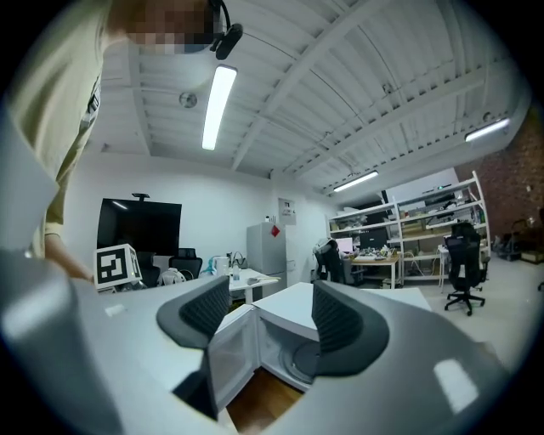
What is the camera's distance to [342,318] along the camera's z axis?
0.169 ft

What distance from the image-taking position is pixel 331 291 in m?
0.064
